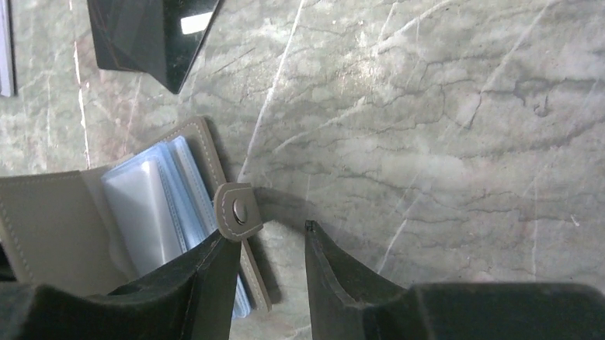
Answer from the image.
Depth estimate for the small taupe-grey leather-like bifold wallet @ (54, 221), please. I need it in cm. No need to be exact. Format: JSON
=> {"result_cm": 15}
What left-right shift would put the TCP in line with the small taupe-grey leather-like bifold wallet @ (54, 221) in cm? No need to be exact. Format: JSON Count right as positive.
=> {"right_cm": -9}
